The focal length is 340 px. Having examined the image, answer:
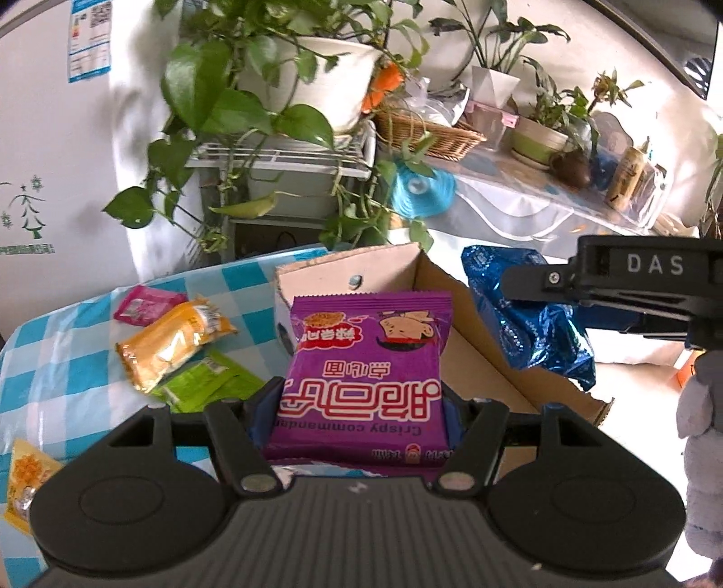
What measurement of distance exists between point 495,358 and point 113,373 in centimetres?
41.1

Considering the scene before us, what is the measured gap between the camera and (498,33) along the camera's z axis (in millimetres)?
526

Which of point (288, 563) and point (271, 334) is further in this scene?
point (271, 334)

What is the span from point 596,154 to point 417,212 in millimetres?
559

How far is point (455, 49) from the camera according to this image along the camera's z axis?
0.581m

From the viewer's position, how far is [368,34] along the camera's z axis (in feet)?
1.104

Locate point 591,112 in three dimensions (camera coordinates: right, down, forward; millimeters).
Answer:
(622, -509, 625)

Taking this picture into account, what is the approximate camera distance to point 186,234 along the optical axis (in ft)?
1.791

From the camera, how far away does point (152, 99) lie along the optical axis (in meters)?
0.315

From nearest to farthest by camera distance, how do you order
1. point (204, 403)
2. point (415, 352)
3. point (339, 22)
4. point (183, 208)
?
point (415, 352), point (204, 403), point (339, 22), point (183, 208)

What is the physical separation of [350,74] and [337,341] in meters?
0.354

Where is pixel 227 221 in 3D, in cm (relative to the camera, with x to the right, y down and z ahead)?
(-26.0, -16.6, 63.0)

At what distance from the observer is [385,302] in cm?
16.1

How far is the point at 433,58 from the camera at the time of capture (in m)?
0.597

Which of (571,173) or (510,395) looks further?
(571,173)

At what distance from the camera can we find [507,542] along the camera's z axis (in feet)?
0.140

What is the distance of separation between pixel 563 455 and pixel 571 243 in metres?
0.610
